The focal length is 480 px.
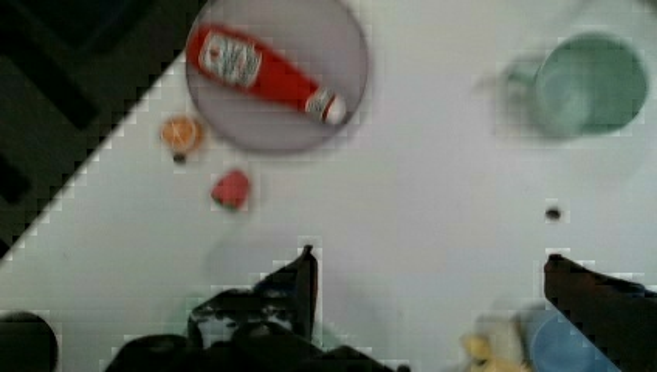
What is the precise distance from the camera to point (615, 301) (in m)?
0.130

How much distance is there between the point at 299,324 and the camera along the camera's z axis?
0.377 ft

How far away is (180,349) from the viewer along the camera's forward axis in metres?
0.095

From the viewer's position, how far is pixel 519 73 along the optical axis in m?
0.653

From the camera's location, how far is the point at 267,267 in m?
0.632

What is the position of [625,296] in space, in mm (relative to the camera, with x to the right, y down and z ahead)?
(76, 31, 127)

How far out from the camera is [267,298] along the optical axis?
122 mm

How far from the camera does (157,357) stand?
93 millimetres

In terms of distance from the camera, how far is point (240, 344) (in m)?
0.100

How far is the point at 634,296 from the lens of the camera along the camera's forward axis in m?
0.125

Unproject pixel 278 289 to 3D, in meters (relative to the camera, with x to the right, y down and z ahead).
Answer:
(-0.015, 0.029, 0.126)
